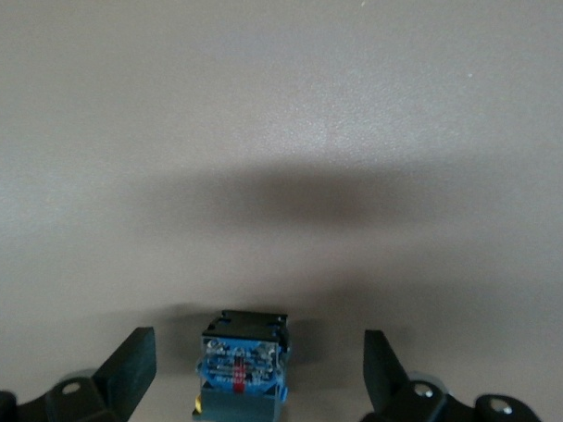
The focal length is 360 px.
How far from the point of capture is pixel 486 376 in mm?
162

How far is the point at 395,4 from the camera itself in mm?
149

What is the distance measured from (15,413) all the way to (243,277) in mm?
94

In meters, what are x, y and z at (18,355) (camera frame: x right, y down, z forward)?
(-0.142, 0.078, 0.194)

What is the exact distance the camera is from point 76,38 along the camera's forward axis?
6.66 inches

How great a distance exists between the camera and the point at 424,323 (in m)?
0.163

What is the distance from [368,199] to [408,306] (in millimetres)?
53

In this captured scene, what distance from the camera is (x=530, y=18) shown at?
0.142 metres

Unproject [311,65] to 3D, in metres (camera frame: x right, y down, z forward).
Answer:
(0.013, -0.064, 0.156)

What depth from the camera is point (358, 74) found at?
0.154 m

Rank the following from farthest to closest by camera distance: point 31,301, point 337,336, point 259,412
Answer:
point 31,301 → point 337,336 → point 259,412

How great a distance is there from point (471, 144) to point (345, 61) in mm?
65

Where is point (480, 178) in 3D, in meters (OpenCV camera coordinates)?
(0.086, -0.014, 0.152)

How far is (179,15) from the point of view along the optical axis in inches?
6.35

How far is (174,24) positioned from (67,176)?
9.0cm

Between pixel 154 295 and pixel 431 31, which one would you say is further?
pixel 154 295

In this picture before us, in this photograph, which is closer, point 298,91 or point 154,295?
point 298,91

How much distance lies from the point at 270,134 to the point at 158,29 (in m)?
0.071

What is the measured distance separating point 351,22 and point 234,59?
0.053 m

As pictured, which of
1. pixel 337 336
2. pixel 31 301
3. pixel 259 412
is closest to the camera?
pixel 259 412

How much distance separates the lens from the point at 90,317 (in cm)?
18.6

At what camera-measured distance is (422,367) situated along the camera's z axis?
165 millimetres

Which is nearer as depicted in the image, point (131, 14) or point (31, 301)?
point (131, 14)
